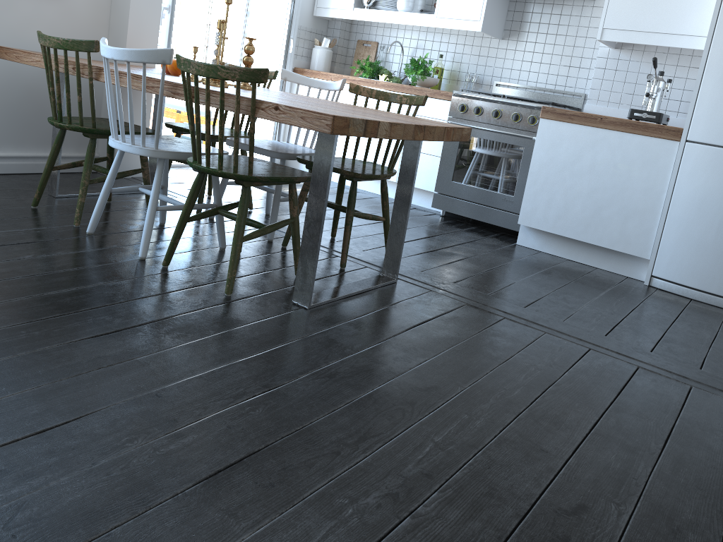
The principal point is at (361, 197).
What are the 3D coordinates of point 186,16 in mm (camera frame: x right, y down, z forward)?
(-3962, -4090, 14096)

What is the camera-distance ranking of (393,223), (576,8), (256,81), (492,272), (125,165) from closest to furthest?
1. (256,81)
2. (393,223)
3. (492,272)
4. (125,165)
5. (576,8)

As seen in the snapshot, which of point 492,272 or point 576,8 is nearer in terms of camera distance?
point 492,272

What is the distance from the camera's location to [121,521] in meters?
1.10

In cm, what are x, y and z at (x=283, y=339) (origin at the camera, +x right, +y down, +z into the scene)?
(-25, 45, 197)

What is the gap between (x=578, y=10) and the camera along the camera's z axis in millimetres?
4403

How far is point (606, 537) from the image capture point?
1.28 meters

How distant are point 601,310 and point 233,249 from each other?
1.69m

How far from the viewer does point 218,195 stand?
274 cm

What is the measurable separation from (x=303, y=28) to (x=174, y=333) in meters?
3.84

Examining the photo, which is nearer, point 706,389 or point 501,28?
point 706,389

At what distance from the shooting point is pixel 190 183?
4.16m

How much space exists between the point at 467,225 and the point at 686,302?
4.83ft

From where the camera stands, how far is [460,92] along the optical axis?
4.22 m

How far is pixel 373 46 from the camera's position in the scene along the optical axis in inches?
213

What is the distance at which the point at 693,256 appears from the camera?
10.8 ft

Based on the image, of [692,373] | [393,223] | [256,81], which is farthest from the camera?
[393,223]

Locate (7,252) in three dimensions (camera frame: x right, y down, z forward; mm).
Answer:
(-1325, 207, 2327)

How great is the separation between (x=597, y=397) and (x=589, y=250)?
6.21ft

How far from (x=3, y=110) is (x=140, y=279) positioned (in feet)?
6.12

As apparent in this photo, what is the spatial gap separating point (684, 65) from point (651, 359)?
7.69ft

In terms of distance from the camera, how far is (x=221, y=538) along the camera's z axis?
43.5 inches

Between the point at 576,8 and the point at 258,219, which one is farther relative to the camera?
the point at 576,8
